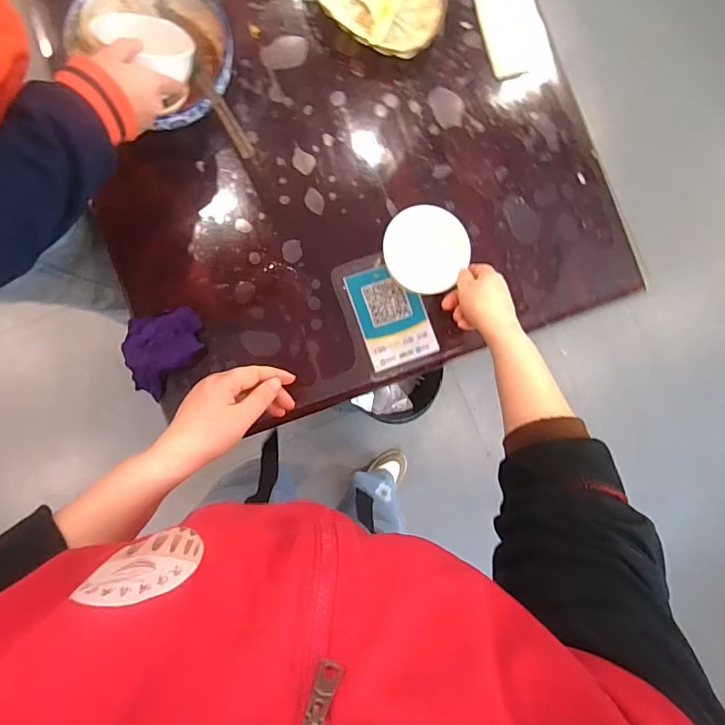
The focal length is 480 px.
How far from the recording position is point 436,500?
135.0cm

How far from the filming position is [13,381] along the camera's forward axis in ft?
4.16

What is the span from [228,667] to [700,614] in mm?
1988

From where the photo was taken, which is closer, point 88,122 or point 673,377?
point 88,122

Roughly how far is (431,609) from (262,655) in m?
0.10

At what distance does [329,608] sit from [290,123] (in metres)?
0.60

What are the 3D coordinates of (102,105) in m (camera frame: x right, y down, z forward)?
(-0.250, -0.246, 0.463)

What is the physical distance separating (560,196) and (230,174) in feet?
1.47

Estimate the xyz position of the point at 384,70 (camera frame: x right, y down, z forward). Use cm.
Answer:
(3.0, -39.8, 65.6)

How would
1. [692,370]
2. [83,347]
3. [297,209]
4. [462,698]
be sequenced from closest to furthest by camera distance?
[462,698]
[297,209]
[83,347]
[692,370]

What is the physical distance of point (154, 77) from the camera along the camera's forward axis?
49.2 cm

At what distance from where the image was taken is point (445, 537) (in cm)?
132.3

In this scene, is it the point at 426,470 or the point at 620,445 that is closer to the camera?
the point at 426,470

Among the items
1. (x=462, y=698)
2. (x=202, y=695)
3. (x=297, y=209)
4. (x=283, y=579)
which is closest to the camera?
(x=202, y=695)

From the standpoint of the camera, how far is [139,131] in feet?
1.69

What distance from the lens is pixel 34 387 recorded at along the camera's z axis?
1.28 m

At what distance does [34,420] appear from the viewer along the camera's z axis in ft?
4.23

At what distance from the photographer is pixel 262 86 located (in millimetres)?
643

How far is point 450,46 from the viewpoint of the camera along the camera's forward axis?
2.183ft

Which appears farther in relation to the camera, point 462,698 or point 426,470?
point 426,470

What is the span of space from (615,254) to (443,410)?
757 millimetres

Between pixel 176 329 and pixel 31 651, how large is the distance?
1.383 ft

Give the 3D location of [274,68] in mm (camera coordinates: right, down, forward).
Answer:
(-119, -396, 648)
